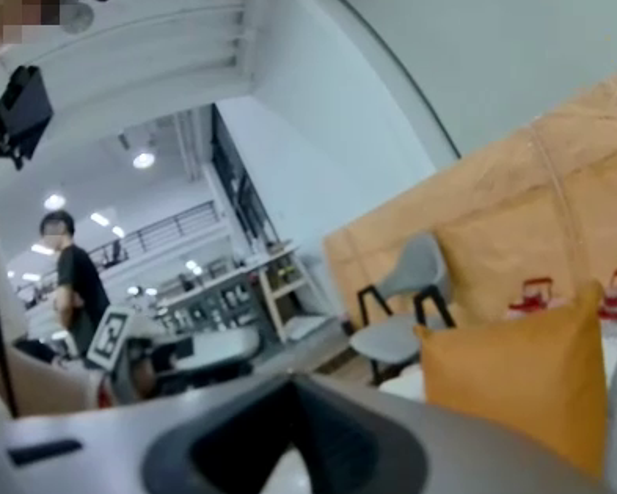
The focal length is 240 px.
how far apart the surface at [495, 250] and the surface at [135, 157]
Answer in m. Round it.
Best guess: 7.10 meters.

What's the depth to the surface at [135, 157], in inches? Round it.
About 199 inches.

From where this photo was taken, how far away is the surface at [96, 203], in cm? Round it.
I'd estimate 510 centimeters.

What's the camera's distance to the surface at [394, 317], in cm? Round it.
Close to 115 centimeters.

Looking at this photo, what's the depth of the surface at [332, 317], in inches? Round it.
The camera is 84 inches from the surface at [332, 317].

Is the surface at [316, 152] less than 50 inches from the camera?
No

